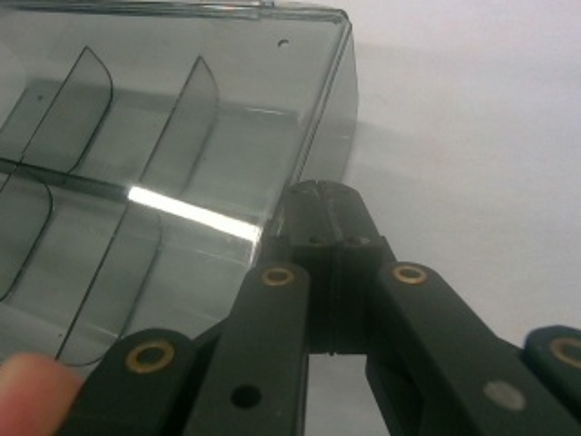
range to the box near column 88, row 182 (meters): 0.161
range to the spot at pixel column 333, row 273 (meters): 0.080
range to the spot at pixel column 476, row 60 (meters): 0.153
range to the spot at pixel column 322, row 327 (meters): 0.082
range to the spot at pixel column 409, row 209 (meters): 0.137
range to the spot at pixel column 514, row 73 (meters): 0.147
